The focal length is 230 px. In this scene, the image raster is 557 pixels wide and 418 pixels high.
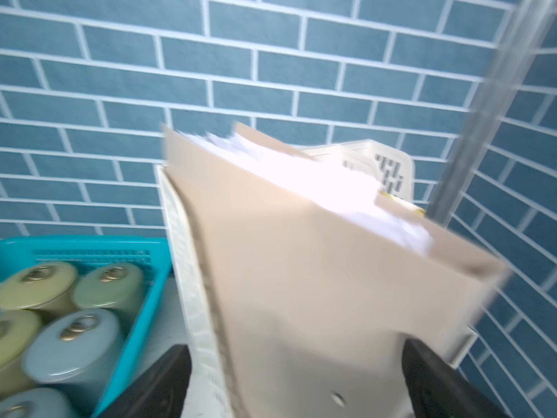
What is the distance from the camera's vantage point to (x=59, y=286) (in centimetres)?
33.9

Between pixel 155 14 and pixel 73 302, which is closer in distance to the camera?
pixel 155 14

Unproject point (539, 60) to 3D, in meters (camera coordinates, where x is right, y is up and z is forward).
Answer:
(0.351, 0.187, 0.304)

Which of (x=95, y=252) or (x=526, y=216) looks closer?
(x=526, y=216)

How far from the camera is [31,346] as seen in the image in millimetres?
271

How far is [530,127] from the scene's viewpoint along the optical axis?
1.041 feet

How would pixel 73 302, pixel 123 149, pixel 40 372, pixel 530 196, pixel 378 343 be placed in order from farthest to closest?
pixel 123 149
pixel 73 302
pixel 530 196
pixel 40 372
pixel 378 343

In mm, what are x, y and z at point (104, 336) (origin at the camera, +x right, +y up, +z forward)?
(-204, -140, 281)

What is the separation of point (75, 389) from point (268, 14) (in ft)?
1.556

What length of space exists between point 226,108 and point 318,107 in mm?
142

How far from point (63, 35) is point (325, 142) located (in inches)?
15.35

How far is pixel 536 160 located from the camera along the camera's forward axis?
1.010ft

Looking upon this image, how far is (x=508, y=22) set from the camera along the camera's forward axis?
0.986 ft

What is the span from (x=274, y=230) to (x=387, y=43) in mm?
341

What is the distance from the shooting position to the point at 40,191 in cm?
45.2

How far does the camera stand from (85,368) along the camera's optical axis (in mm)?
263

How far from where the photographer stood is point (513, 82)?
326mm
